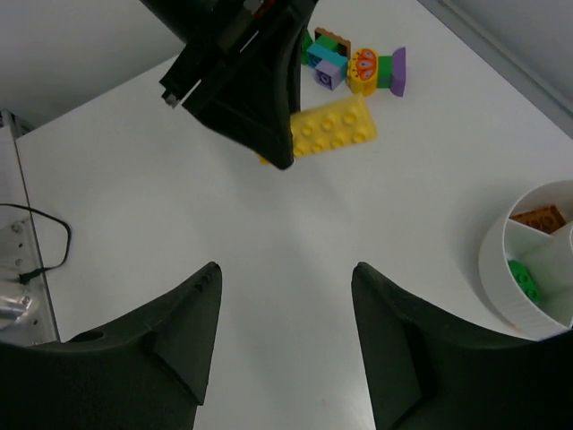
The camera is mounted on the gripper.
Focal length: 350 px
L/R of the white dish at 499,285 w.r.t. gripper - right
lens-to-white dish at 499,285 distance - 335 mm
the brown brick at 539,218 L-R distance from jaws - right: 265 mm
